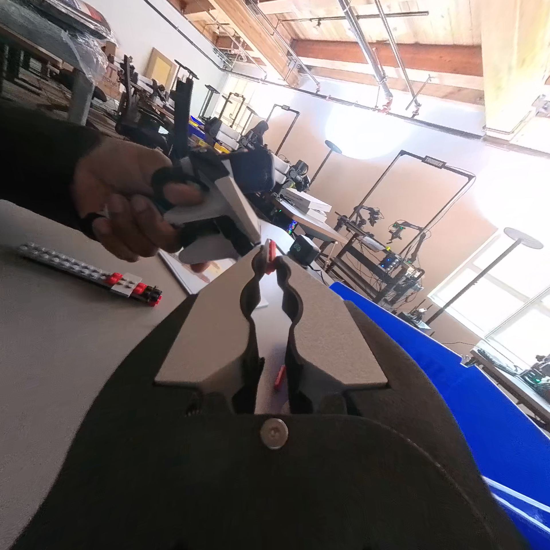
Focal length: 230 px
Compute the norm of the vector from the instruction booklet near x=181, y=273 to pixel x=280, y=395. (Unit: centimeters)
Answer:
19.4 centimeters
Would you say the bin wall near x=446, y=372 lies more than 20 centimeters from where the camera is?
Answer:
Yes
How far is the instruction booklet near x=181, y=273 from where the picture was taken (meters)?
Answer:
0.308 meters
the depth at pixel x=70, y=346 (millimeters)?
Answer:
167 millimeters
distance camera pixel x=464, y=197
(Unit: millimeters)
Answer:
3172 millimeters
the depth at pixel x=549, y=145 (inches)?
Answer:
105.6 inches
